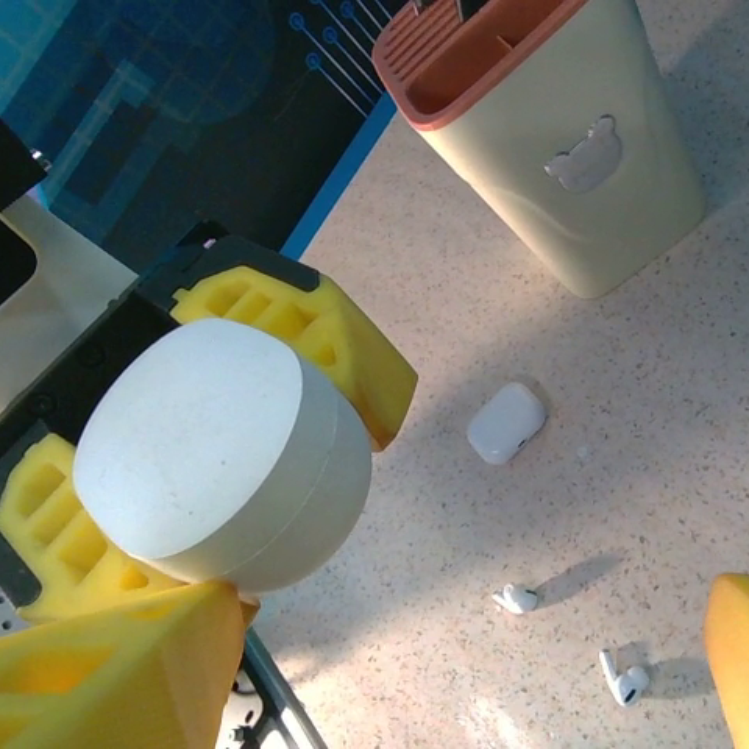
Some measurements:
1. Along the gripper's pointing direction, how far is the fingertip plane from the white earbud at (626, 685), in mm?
Approx. 158 millimetres.
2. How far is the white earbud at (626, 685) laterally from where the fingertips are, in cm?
Right 8.9 centimetres.
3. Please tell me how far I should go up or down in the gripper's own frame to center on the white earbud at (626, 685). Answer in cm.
Down 22.7 centimetres.
